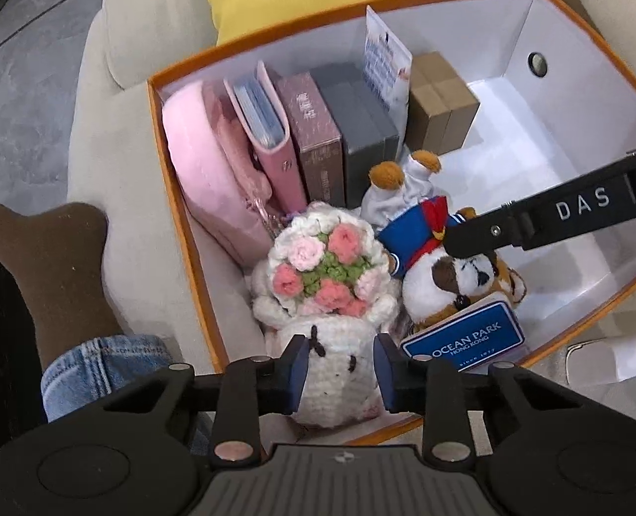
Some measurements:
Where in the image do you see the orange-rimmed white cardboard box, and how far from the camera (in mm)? (589, 87), 198 mm
